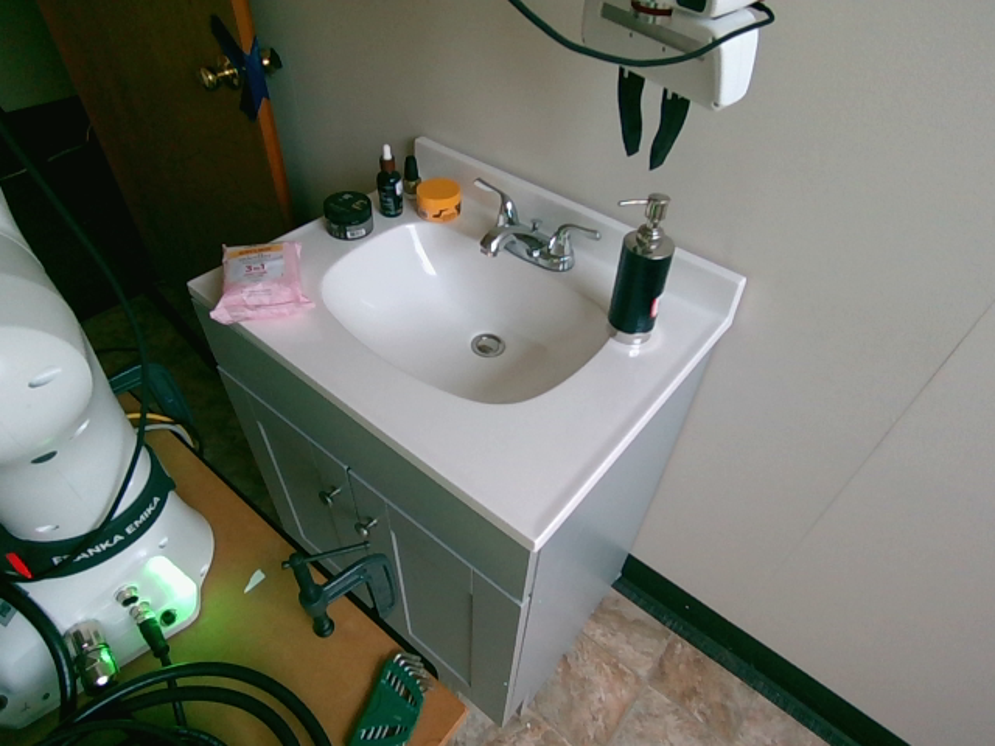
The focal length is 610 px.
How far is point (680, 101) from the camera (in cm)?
59.3
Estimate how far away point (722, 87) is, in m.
0.53
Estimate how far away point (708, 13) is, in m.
0.50
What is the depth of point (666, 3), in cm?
53.6
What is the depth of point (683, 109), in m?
0.61
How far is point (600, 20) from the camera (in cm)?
61.7
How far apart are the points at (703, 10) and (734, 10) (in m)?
0.02
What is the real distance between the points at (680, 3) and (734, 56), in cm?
6.4
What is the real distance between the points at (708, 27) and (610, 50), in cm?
13.9
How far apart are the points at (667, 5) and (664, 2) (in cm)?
0.4
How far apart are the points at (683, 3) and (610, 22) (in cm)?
11.5
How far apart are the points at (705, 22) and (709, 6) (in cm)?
1.7
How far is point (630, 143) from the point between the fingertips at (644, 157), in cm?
2.2
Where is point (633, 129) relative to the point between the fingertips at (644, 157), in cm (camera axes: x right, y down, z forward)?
-1.4, -2.7, -1.0
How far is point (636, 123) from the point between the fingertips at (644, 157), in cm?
3.7
